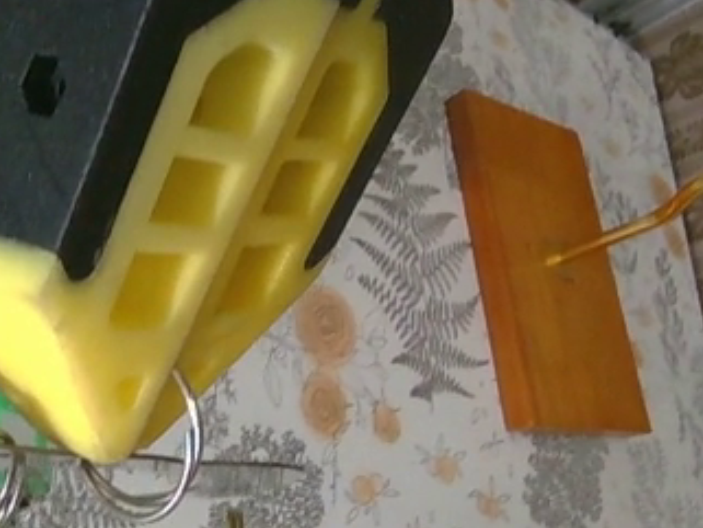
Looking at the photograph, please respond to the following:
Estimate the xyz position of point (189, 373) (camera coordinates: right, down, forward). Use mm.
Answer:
(-21, 14, 107)

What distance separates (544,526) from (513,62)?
1.076ft

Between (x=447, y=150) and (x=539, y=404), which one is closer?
(x=539, y=404)

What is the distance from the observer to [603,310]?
0.57 m

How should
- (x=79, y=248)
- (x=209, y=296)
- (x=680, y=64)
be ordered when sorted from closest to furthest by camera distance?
(x=79, y=248) → (x=209, y=296) → (x=680, y=64)

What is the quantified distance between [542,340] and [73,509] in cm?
30.0

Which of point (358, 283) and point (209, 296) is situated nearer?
point (209, 296)

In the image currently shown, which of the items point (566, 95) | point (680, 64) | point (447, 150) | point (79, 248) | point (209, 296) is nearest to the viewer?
point (79, 248)

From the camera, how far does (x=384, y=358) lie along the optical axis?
44.2cm

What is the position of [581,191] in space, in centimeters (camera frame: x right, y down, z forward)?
(15.2, -4.8, 60.1)

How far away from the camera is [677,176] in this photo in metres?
0.77

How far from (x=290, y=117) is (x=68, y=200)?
29 millimetres

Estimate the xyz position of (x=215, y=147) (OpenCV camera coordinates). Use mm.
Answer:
(-14, -12, 86)

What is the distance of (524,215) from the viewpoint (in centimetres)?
54.5

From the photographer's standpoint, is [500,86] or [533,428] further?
[500,86]

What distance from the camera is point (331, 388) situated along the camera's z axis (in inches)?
16.16

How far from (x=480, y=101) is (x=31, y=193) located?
500mm

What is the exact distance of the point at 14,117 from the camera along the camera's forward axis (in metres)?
0.08

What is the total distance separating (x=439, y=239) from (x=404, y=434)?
12.6 cm

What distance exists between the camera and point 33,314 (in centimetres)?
8.1

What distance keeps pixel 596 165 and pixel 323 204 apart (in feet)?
1.95

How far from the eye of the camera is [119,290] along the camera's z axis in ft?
0.28

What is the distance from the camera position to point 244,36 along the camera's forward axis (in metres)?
0.08
